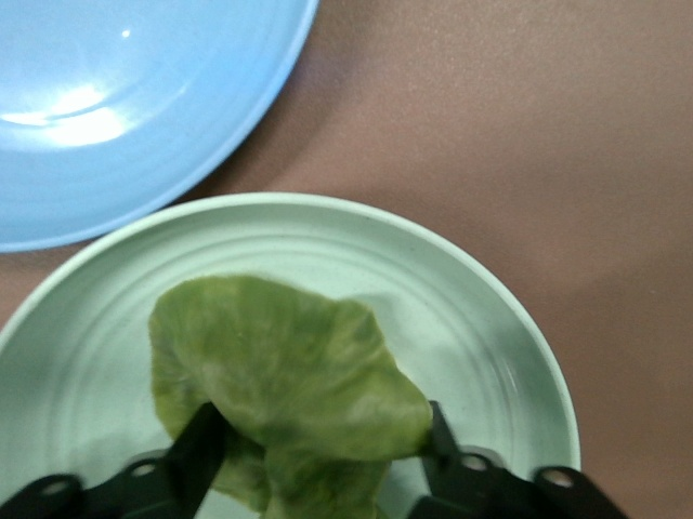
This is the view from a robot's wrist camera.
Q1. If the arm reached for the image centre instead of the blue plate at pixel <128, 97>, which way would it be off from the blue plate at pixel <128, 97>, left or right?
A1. Right.

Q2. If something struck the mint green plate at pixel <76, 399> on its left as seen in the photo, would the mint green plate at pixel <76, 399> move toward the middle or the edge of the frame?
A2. The middle.

